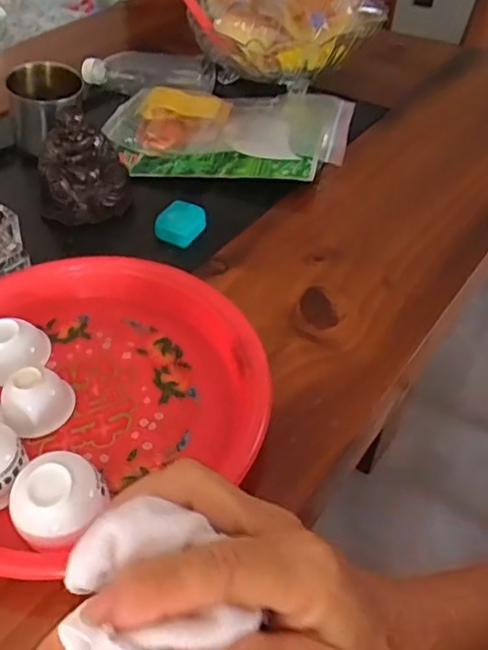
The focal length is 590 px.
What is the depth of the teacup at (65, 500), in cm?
33.8
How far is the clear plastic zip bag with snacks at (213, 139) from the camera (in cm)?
68.3
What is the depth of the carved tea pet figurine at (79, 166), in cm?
59.8
